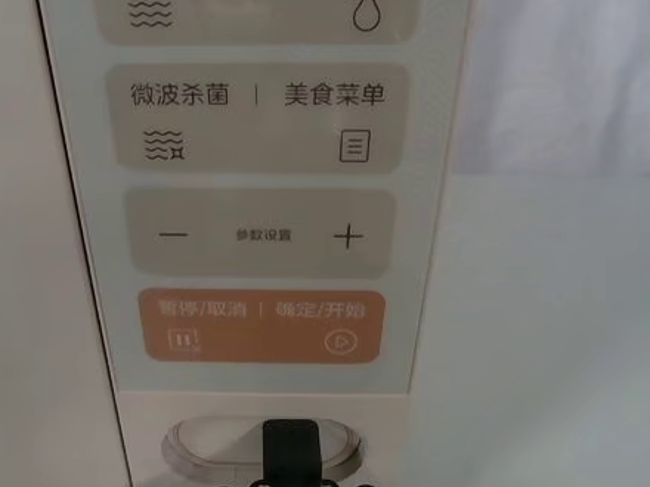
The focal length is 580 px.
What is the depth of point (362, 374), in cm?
14.9
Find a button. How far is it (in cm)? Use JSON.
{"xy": [315, 233], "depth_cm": 12.8}
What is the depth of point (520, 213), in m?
0.37
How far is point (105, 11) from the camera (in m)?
0.10
